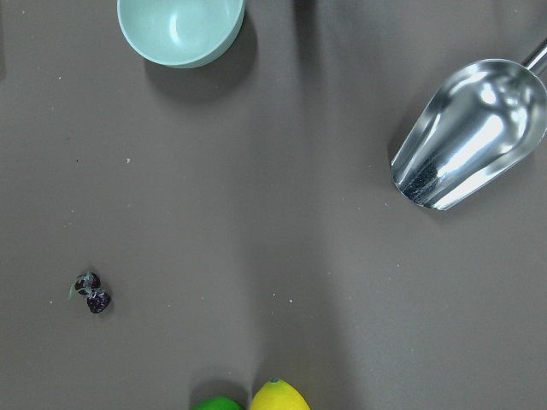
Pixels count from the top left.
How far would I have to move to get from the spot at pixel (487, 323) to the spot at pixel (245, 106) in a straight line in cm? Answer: 33.3
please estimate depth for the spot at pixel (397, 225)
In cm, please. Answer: 40.3
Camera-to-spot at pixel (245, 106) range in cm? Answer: 43.5
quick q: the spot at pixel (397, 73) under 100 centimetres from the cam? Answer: yes
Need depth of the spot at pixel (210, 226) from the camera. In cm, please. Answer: 44.2
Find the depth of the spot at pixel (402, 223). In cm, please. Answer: 40.2
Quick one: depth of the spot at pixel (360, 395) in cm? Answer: 41.0
